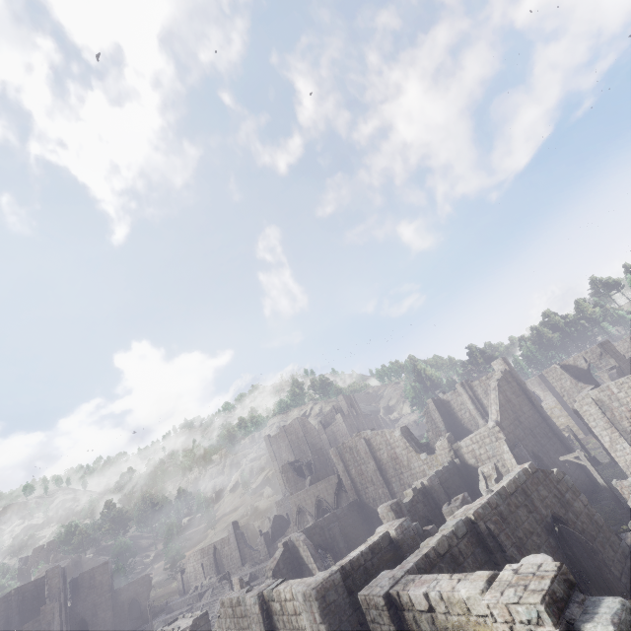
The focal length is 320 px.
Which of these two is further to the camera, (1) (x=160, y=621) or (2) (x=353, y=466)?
(1) (x=160, y=621)

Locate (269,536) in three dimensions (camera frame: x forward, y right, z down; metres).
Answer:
(45.88, -6.67, 32.18)

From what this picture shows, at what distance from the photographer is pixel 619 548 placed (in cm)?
1466

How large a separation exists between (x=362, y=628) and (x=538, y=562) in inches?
335

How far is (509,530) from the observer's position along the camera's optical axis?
39.0ft

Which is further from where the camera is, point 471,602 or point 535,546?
point 535,546

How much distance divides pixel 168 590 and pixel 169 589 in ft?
1.55

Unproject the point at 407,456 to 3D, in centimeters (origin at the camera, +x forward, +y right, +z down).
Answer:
(3161, 924, 1417)

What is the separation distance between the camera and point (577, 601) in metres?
5.75

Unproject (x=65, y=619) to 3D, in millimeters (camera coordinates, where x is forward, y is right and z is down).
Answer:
(45469, -36020, 43835)

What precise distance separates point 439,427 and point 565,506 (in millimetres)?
25040

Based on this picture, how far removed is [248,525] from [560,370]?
64998 millimetres

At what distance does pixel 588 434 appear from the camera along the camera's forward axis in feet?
164

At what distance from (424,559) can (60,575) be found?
60.7m

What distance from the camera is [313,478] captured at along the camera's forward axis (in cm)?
4600

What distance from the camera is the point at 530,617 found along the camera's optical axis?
5.62 metres

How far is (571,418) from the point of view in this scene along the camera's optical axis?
5078 cm

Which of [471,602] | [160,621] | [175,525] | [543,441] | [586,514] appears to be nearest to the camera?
[471,602]

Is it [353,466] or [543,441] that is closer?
[543,441]

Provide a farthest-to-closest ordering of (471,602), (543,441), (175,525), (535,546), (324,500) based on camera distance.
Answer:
1. (175,525)
2. (324,500)
3. (543,441)
4. (535,546)
5. (471,602)

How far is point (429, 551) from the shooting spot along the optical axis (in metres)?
10.3

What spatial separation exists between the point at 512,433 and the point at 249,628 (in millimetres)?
22676

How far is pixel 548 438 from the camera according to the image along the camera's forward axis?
94.9ft
